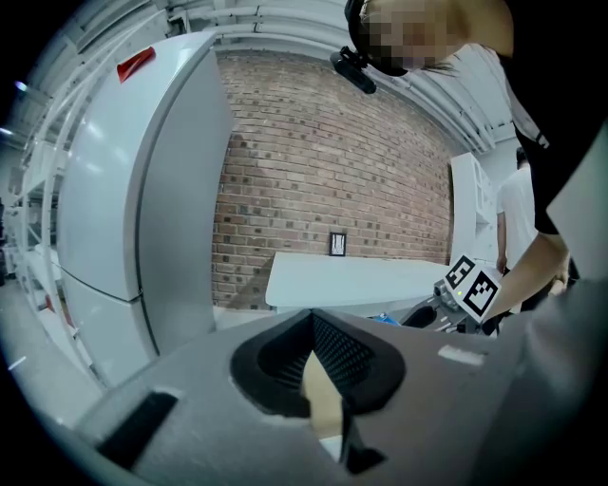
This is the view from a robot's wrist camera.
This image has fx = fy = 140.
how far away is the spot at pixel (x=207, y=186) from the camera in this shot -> About 56.8cm
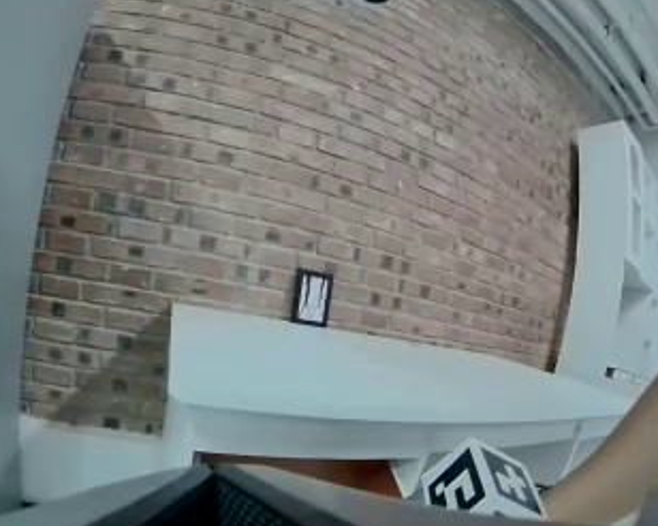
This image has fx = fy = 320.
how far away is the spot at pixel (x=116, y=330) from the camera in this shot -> About 67.8cm
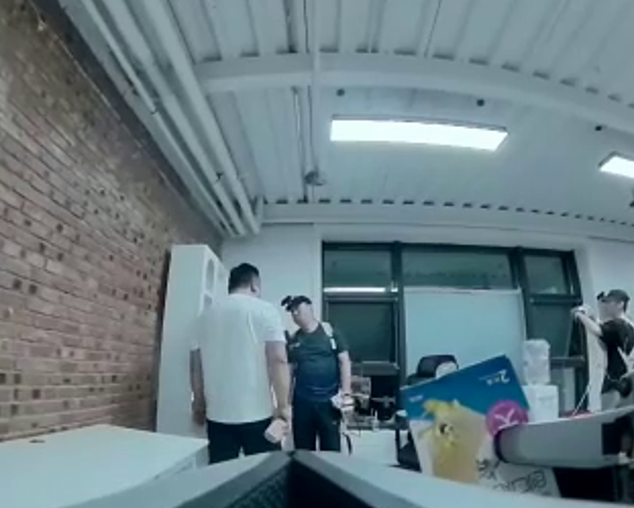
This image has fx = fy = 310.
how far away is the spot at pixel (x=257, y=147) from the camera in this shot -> About 270.9cm
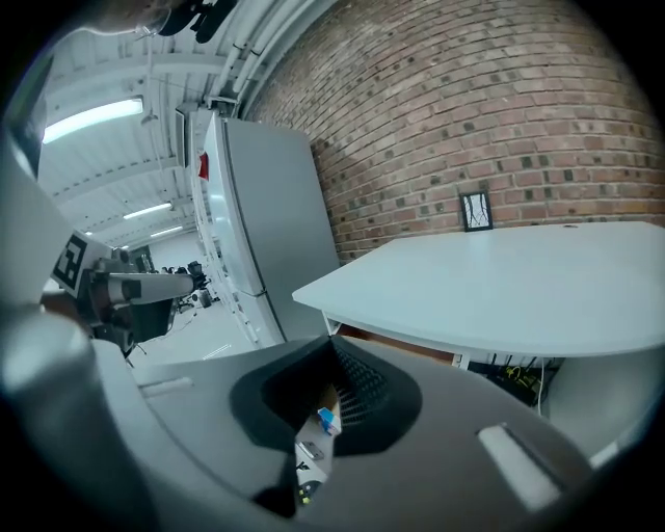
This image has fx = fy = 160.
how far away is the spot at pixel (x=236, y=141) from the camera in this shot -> About 53.9cm
